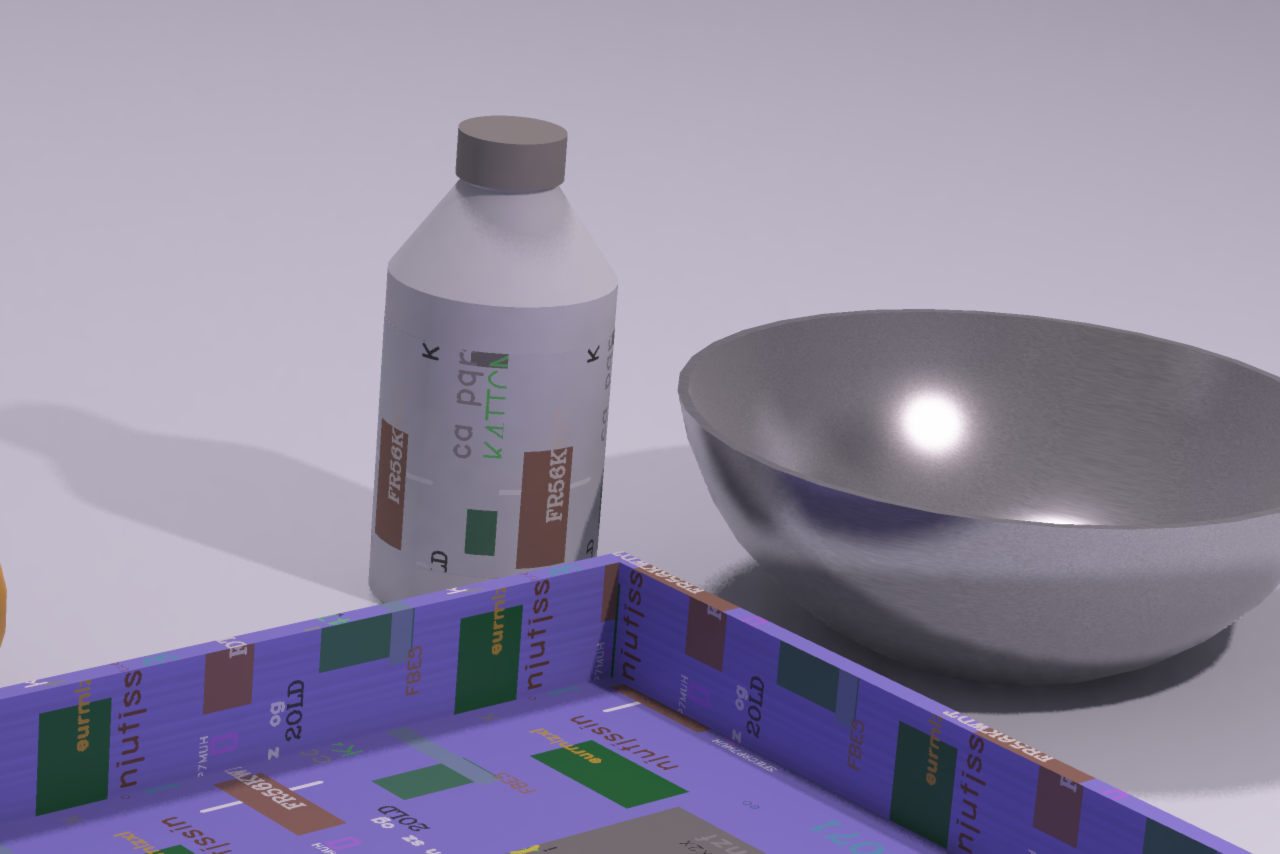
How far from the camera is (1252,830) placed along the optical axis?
1122mm

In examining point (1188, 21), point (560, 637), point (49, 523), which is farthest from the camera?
point (1188, 21)

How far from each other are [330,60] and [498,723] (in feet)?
2.34

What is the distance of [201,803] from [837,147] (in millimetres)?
716

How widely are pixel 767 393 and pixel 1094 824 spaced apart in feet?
0.87

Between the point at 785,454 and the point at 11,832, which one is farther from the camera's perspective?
the point at 785,454

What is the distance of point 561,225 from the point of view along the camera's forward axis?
1199 mm

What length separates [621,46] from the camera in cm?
187.3

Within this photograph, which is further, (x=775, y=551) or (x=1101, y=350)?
(x=1101, y=350)

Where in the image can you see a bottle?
(493,374)

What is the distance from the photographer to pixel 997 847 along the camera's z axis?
1.07 meters

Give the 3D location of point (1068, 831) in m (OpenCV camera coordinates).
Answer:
(0.102, 0.097, 1.054)

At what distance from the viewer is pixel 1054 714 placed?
1187 millimetres

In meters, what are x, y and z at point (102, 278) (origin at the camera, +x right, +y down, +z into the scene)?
(-0.183, -0.050, 1.498)

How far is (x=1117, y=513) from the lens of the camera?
129.0cm

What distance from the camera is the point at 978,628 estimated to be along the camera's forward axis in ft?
3.81

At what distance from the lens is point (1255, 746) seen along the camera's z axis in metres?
1.18

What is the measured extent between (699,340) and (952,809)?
422mm
